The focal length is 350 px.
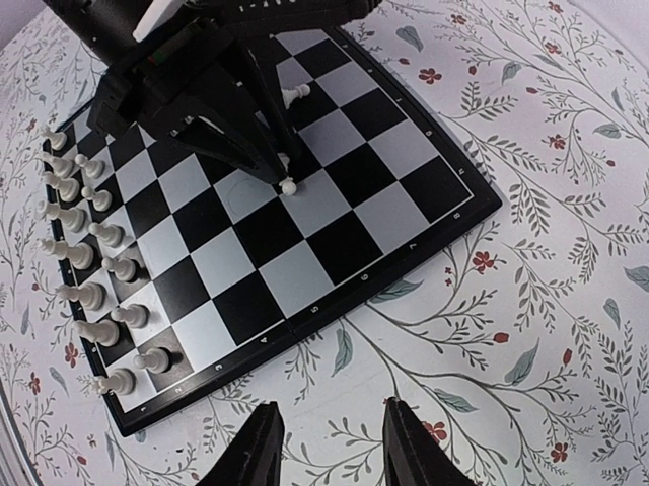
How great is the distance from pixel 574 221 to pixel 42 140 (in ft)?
1.608

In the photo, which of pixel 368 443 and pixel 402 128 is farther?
pixel 402 128

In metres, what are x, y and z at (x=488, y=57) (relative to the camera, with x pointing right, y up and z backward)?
(0.131, 0.148, -0.232)

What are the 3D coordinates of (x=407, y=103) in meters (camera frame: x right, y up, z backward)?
(0.052, 0.089, -0.208)

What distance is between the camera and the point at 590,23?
0.234m

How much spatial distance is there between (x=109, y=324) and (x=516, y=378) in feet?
0.836

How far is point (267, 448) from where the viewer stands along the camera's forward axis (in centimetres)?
7.7

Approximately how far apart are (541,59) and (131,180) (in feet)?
1.119

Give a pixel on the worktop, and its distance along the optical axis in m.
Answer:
(527, 305), 0.183 m

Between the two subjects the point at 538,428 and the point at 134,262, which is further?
the point at 134,262

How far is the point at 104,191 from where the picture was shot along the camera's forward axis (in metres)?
0.215

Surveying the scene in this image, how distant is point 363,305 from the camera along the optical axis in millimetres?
196

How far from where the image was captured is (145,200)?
0.698 feet

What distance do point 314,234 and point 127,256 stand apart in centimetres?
12.7

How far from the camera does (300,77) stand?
224 mm

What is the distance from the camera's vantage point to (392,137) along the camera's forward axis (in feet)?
0.666

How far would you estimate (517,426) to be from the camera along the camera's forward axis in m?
0.165

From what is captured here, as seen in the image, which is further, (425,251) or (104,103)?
(425,251)
